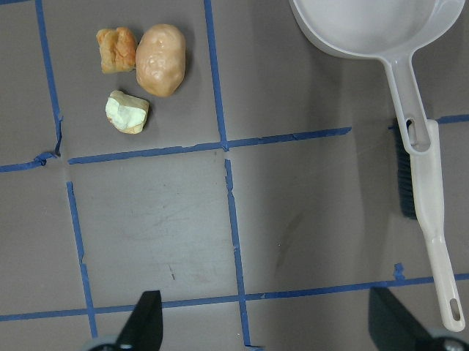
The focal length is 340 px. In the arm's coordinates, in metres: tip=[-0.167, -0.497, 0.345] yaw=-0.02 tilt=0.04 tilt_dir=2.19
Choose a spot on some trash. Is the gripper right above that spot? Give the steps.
Trash: pixel (160, 60)
Going straight down, the gripper lands at: (251, 195)
Offset right in the image: about -0.115 m
Offset up in the image: about 0.184 m
Image right, in the arm's axes = (cos(yaw), sin(yaw)) = (cos(-0.02), sin(-0.02)) = (1.000, -0.020)
Image up, in the arm's axes = (-sin(yaw), cos(yaw)) = (0.020, 1.000)
Move = offset right * image right + offset up * image up = -0.115 * (1.000, -0.020) + 0.184 * (0.020, 1.000) = (-0.111, 0.186) m
New position = tip + move = (-0.167, -0.497) + (-0.111, 0.186) = (-0.278, -0.311) m
Distance to move = sqrt((-0.111)^2 + 0.186^2) = 0.217 m
Lined up (within 0.02 m)? 0.217 >= 0.02, so no
